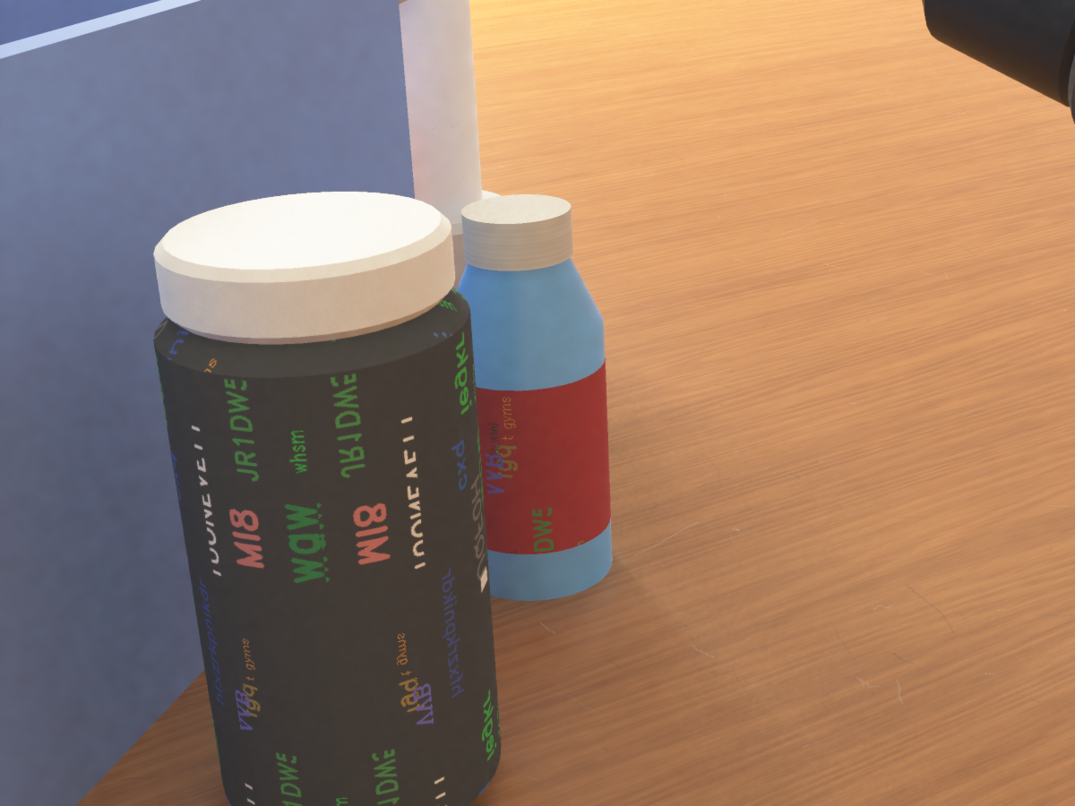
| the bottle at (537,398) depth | 16 inches |
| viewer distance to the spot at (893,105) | 40 inches |
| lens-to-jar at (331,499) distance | 12 inches |
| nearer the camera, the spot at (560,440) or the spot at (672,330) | the spot at (560,440) |
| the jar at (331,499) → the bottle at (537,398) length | 5 inches |
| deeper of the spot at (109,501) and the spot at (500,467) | the spot at (500,467) |
